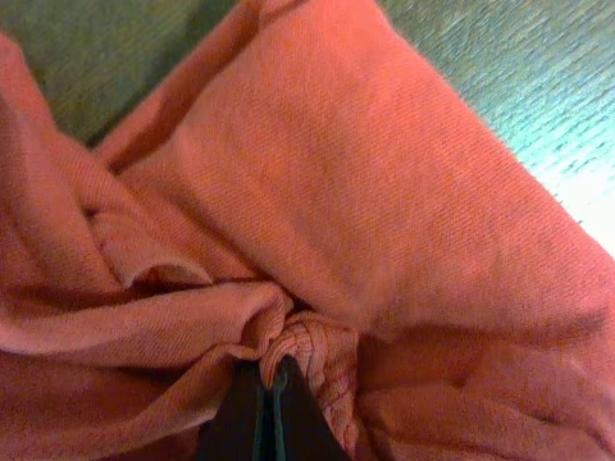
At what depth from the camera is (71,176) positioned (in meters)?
0.097

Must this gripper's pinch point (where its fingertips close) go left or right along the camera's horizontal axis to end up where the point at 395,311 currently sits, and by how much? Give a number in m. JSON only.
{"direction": "right", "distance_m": 0.028}

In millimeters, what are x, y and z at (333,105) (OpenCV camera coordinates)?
(5, -26, 88)

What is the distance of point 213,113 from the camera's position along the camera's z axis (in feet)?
0.301

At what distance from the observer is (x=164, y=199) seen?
97 mm

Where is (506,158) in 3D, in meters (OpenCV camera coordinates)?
(0.042, -0.015, 0.091)

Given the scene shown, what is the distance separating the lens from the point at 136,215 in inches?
3.86

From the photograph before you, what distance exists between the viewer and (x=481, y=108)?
115 millimetres

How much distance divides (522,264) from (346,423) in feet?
0.172

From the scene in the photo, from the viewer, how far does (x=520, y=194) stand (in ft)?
0.300

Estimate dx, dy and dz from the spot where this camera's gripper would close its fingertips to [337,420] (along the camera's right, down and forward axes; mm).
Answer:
(16, 10, 2)

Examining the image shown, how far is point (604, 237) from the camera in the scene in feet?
0.411

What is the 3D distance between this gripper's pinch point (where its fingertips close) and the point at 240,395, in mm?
23

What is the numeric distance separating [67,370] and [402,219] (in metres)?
0.087

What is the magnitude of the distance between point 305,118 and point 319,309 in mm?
43

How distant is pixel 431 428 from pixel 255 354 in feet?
0.136

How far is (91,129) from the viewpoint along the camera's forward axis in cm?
10.5

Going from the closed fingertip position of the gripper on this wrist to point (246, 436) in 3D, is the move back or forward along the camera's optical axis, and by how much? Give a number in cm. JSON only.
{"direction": "back", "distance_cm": 3.4}

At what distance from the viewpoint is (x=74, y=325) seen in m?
0.090

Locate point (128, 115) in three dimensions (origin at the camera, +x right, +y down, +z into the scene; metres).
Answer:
(-0.046, -0.030, 0.104)

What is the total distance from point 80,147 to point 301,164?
0.057m

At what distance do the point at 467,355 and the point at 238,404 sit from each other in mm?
53
